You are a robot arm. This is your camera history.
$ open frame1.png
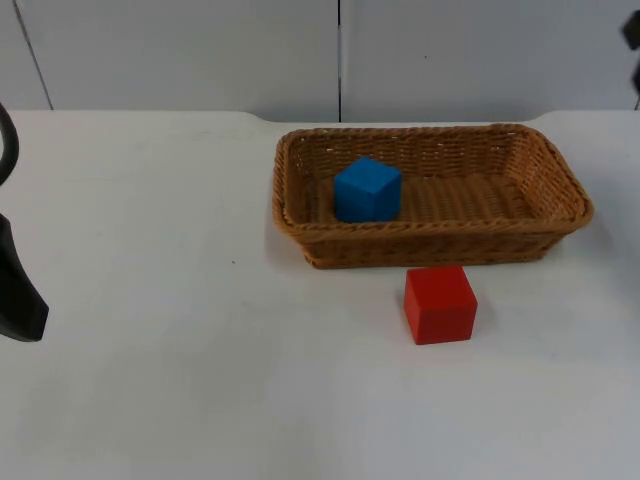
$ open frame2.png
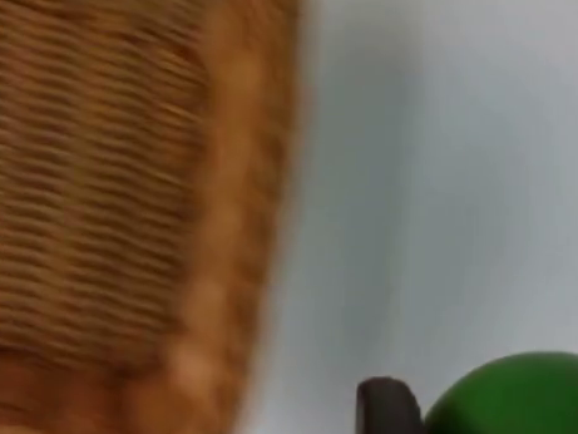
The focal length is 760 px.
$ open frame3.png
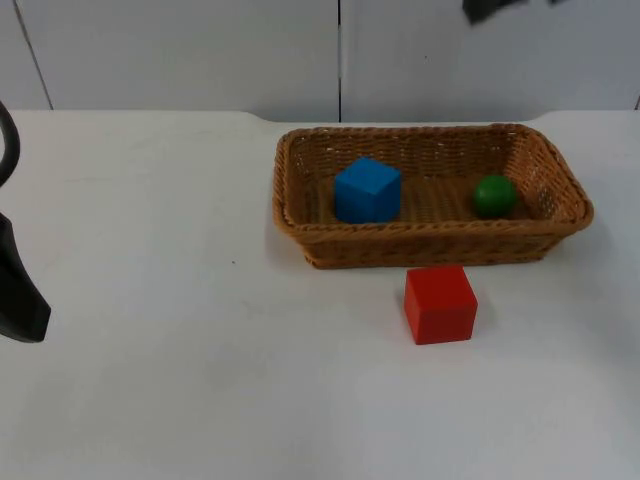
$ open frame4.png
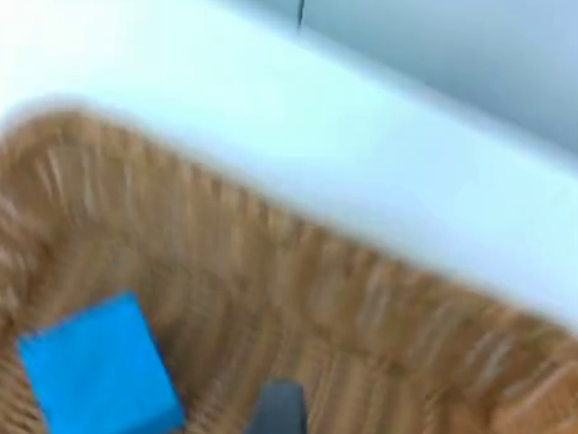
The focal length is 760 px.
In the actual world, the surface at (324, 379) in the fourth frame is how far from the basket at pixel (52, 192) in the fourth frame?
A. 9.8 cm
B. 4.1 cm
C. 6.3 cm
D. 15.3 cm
D
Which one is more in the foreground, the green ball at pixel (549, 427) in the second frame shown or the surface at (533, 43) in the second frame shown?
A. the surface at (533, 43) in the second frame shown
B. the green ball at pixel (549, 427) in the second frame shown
B
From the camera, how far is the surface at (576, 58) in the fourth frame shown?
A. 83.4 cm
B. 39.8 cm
B
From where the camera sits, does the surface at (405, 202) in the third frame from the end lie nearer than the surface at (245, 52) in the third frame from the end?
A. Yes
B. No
B
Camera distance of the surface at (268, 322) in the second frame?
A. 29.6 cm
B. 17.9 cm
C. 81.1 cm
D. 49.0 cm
A
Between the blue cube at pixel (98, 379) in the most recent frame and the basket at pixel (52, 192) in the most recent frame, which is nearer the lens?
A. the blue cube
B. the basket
A
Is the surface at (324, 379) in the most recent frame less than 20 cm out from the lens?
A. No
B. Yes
A
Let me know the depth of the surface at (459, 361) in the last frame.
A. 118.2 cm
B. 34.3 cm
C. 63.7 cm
B
